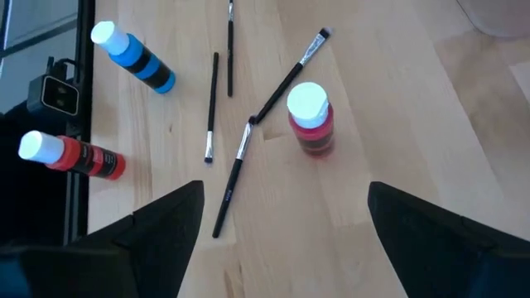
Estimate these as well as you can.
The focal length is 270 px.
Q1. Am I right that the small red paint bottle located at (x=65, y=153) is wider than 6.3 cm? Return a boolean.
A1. False

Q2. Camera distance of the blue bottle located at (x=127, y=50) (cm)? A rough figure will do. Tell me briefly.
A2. Roughly 27 cm.

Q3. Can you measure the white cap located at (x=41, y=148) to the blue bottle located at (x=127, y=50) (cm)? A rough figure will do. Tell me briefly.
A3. Just about 12 cm.

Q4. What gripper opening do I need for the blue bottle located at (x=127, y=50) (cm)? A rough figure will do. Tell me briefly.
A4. Around 3 cm across.

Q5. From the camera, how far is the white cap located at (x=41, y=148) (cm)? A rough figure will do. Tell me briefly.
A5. It's 24 cm away.

